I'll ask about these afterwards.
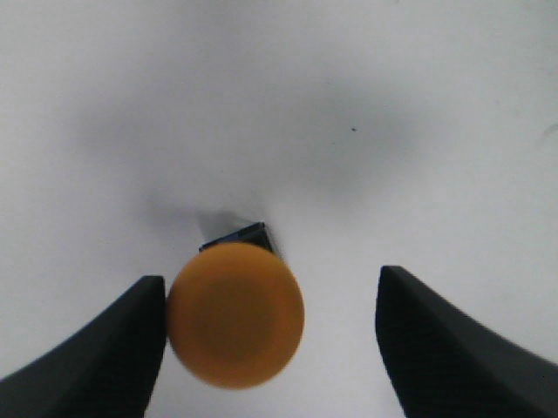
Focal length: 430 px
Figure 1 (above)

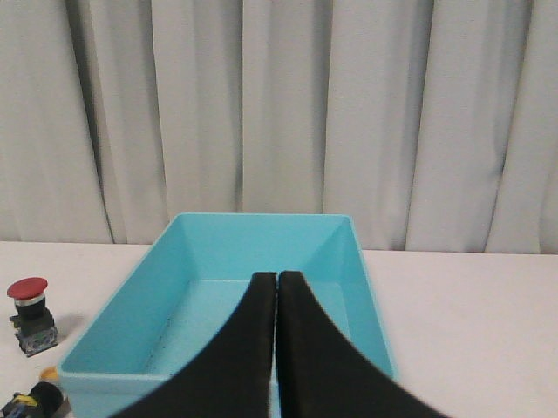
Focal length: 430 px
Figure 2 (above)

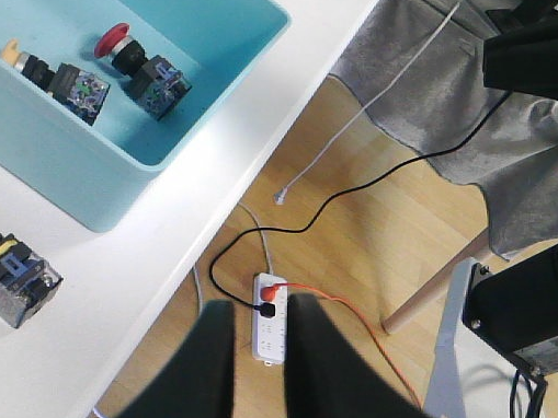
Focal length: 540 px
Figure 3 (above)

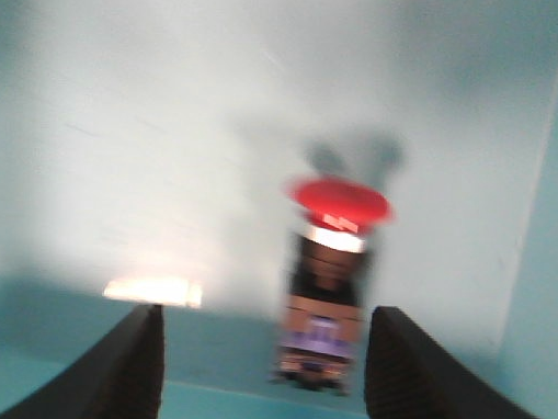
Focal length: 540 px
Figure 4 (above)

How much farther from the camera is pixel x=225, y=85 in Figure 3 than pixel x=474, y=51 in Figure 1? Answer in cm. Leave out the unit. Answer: 29.9
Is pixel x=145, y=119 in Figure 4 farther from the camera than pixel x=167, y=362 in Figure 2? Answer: no
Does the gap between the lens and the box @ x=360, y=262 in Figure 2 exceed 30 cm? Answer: yes
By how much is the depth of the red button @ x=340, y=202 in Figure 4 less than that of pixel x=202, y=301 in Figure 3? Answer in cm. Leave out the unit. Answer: 117.5
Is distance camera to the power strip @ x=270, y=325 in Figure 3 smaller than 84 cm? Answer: no
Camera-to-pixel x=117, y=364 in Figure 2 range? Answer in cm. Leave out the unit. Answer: 38.5
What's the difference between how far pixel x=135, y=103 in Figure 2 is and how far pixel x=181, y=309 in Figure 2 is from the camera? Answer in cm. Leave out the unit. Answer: 9.1
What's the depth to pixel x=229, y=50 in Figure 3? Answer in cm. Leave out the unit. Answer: 50.5
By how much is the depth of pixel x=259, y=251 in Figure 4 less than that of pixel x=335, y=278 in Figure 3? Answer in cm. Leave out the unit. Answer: 142.7
